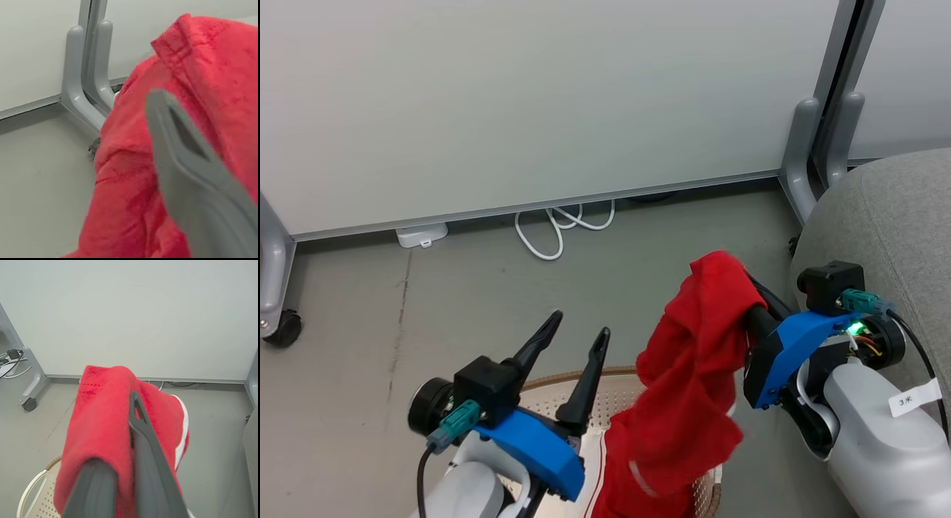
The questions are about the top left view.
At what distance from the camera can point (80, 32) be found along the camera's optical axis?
84.3cm

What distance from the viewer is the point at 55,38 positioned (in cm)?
81.8

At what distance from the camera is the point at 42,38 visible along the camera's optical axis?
2.603 ft

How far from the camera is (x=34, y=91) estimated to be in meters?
0.86

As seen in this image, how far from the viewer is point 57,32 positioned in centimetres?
81.3

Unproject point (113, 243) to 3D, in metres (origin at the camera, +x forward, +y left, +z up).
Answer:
(0.224, 0.008, -0.058)

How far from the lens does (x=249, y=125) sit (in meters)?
0.18

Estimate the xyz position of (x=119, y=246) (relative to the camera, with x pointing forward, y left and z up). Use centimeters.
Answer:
(22.5, 0.5, -6.0)

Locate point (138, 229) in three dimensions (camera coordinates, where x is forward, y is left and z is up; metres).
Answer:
(0.220, -0.005, -0.050)

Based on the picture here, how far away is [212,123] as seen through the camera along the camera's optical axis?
186 mm

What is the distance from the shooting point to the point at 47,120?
967 mm

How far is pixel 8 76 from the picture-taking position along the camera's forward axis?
31.21 inches
